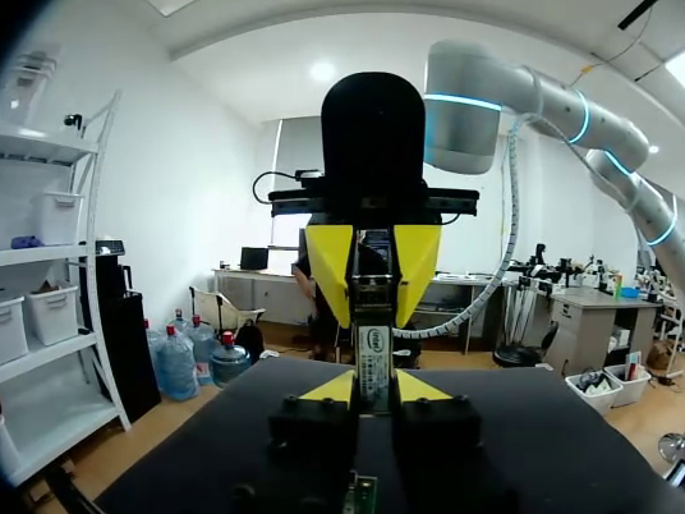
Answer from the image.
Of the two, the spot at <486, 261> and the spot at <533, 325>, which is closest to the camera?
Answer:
spot at <533, 325>
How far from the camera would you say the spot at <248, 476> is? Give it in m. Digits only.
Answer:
0.23
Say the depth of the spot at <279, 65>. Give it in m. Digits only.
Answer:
1.88
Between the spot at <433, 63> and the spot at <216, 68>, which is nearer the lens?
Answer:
spot at <433, 63>
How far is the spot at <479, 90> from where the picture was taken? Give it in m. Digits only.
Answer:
0.23
